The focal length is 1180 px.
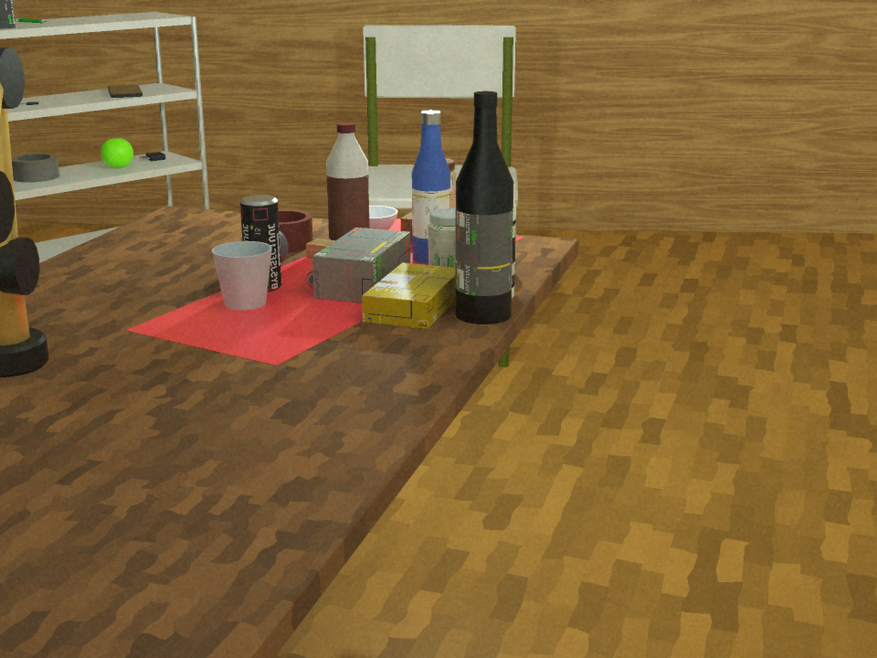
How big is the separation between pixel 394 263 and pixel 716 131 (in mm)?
2868

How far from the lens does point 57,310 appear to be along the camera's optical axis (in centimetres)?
163.3

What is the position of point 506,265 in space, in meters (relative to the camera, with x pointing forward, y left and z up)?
(1.558, -0.090, 0.084)

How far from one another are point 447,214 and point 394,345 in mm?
304

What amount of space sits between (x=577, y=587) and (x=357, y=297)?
2.605 ft

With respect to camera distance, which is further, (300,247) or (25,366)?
(300,247)

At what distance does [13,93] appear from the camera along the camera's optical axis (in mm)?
1344

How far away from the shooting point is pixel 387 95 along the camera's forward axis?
3306mm

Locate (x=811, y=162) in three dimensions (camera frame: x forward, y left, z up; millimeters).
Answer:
(4323, -1371, 612)

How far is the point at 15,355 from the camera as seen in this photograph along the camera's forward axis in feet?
4.576

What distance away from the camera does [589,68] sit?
13.938ft

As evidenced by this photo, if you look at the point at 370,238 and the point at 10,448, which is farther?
the point at 370,238

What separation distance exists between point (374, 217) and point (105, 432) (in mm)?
876

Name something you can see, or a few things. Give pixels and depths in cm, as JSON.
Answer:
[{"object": "bottle", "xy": [428, 183], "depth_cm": 179.1}, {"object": "box", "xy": [410, 296], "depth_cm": 156.1}]

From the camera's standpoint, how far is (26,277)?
1.393m

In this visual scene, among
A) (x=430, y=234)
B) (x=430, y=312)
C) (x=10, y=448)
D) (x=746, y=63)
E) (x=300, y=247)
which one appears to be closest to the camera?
(x=10, y=448)

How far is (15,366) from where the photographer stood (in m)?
1.398

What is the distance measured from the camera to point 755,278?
12.738 ft
